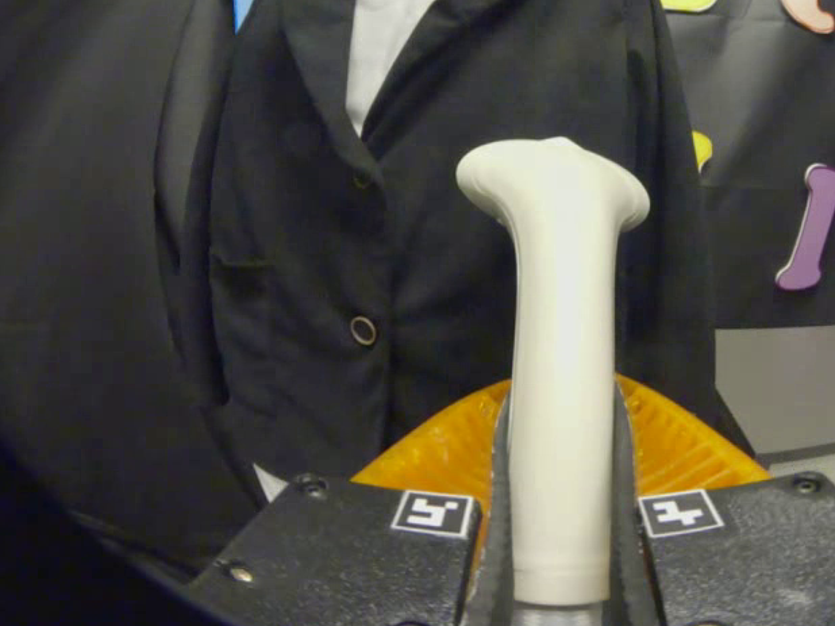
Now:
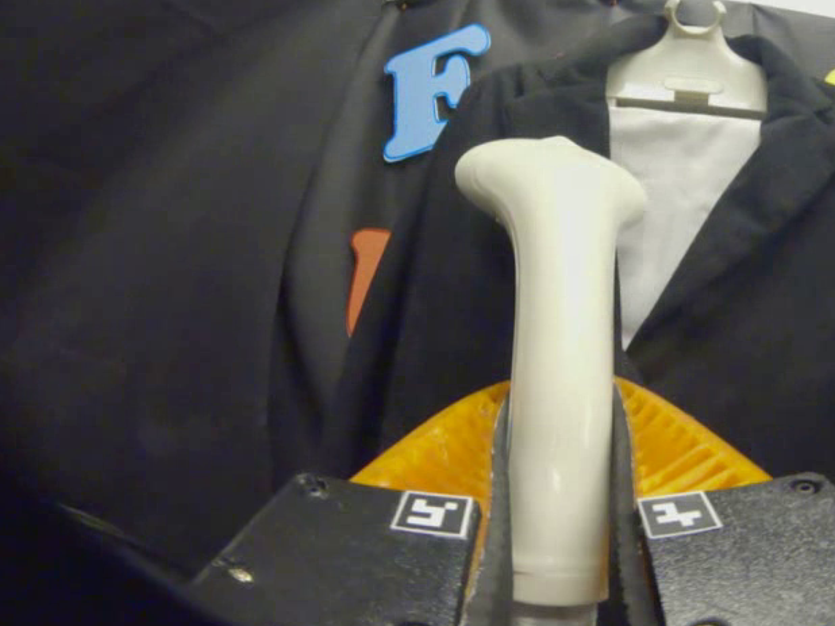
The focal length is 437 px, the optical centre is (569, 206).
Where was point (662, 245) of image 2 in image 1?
[384, 54]
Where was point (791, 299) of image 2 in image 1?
[485, 81]
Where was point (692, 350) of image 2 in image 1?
[404, 127]
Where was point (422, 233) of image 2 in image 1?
[228, 88]
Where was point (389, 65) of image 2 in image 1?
out of view
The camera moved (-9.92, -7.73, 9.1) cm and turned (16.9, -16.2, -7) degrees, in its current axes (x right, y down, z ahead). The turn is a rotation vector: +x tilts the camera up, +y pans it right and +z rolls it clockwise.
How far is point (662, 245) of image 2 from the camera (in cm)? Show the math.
Same point in image 1: (384, 54)
Lens distortion: too large to triangulate
Depth ≈ 26.7 cm
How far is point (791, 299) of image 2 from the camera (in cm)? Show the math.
Same point in image 1: (485, 81)
Lens distortion: too large to triangulate
Depth ≈ 23.5 cm
